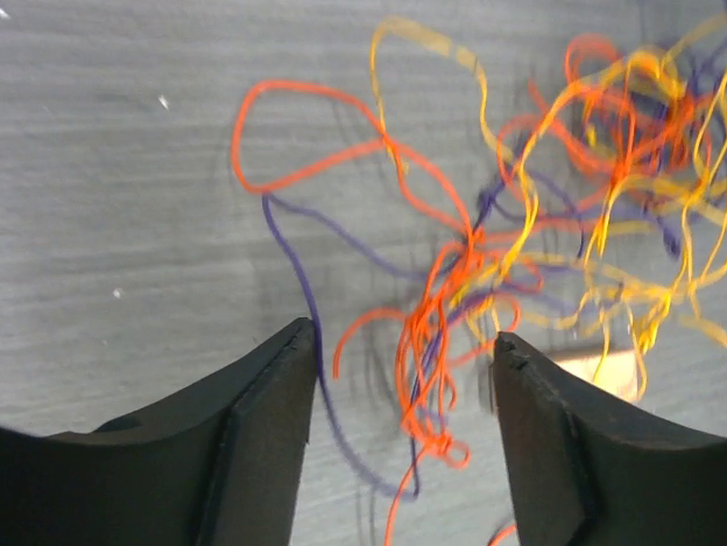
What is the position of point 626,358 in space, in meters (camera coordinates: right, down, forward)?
(0.131, 0.043, 0.238)

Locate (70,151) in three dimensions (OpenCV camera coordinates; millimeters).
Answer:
(-104, -43, 190)

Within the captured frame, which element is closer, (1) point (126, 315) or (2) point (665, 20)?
(1) point (126, 315)

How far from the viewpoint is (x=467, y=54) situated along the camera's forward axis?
22.7 cm

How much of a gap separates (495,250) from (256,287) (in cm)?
10.9

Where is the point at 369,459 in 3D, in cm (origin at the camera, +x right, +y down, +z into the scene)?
(0.3, 8.1, 22.0)

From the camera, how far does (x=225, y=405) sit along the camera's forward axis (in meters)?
0.09

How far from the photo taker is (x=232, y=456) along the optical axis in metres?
0.08

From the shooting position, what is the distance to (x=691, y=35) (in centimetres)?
26.0

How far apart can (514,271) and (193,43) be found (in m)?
0.17

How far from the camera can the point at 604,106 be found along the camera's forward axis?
0.25 metres

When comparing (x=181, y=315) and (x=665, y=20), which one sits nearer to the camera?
(x=181, y=315)

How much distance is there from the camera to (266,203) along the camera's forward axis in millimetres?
207

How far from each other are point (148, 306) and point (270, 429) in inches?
4.54

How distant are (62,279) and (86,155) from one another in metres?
0.04

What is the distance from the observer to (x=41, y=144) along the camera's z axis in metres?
0.19

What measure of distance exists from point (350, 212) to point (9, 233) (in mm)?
121

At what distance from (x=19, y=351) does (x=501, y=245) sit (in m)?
0.20

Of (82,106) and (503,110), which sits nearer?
(82,106)

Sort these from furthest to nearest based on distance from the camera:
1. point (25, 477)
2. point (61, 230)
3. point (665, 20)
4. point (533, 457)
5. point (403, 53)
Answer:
point (665, 20) > point (403, 53) > point (61, 230) > point (533, 457) > point (25, 477)

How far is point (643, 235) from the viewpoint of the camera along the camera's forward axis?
0.835 ft

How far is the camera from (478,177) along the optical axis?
230 mm

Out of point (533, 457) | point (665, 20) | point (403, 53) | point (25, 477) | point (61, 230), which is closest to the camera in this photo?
point (25, 477)
